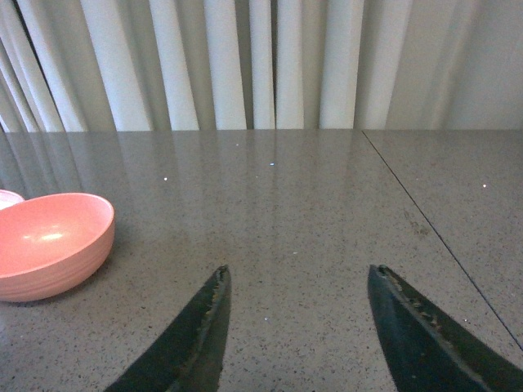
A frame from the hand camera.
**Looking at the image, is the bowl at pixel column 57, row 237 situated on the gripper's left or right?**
left

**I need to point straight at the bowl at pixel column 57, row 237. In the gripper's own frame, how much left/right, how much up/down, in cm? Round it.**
left: 24 cm, down: 15 cm

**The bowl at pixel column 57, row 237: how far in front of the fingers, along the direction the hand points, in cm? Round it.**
21 cm

